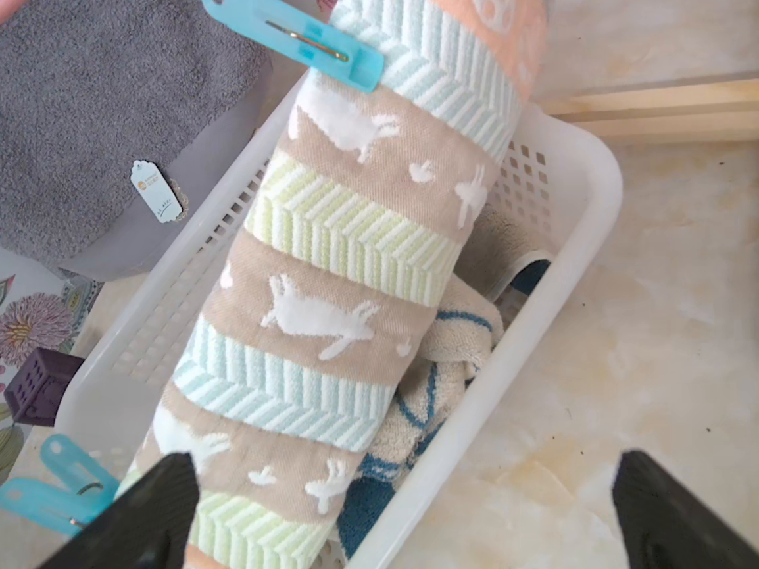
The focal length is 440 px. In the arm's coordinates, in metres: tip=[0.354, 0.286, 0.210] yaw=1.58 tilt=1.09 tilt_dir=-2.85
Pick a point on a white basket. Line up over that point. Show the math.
White basket: at (560, 185)
Where the gripper would land: (575, 510)
Offset right in the image ≈ 0.033 m (measured in the arm's xy plane; from this camera angle, the point appears left of the landing spot)
Offset up in the image ≈ 0.138 m
Image right, in the arm's axes = (cos(yaw), sin(yaw)) = (cos(1.58), sin(1.58)) = (-0.009, 1.000)
Image up, in the arm's axes = (-sin(yaw), cos(yaw)) = (-1.000, -0.009)
Move = offset right × image right + offset up × image up = 0.033 × (-0.009, 1.000) + 0.138 × (-1.000, -0.009) = (-0.138, 0.032) m
Target = tip + move = (0.354, 0.286) + (-0.138, 0.032) = (0.216, 0.318) m
Length of the move = √((-0.138)² + 0.032²) = 0.142 m
Already lined up (within 0.02 m)? 0.142 ≥ 0.02, so no
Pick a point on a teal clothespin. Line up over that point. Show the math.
Teal clothespin: at (302, 37)
Where the gripper would land: (575, 510)
Offset right in the image ≈ -0.022 m
Offset up in the image ≈ 0.119 m
Image right, in the arm's axes = (cos(yaw), sin(yaw)) = (cos(1.58), sin(1.58)) = (-0.009, 1.000)
Image up, in the arm's axes = (-sin(yaw), cos(yaw)) = (-1.000, -0.009)
Move = offset right × image right + offset up × image up = -0.022 × (-0.009, 1.000) + 0.119 × (-1.000, -0.009) = (-0.119, -0.023) m
Target = tip + move = (0.354, 0.286) + (-0.119, -0.023) = (0.235, 0.263) m
Length of the move = √((-0.119)² + (-0.023)²) = 0.121 m
Already lined up (within 0.02 m)? 0.121 ≥ 0.02, so no
